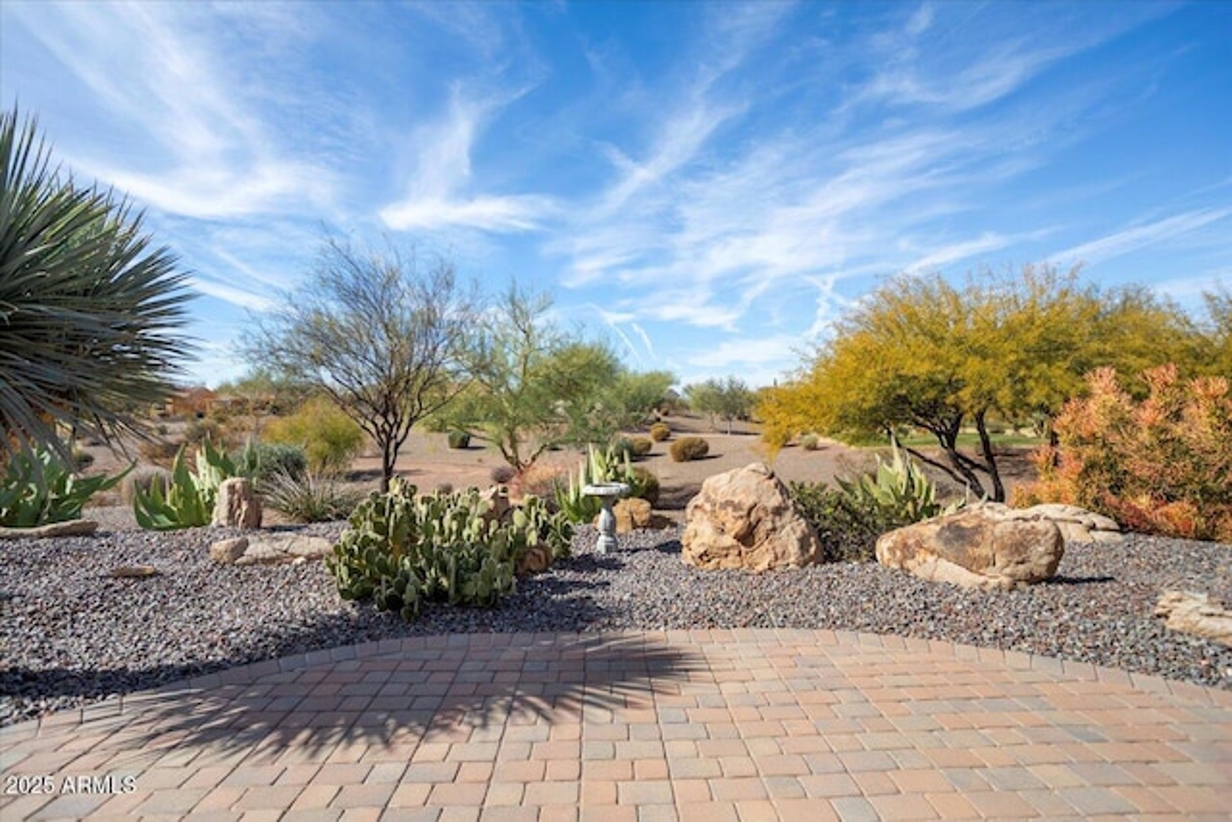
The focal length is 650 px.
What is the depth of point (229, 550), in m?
6.738
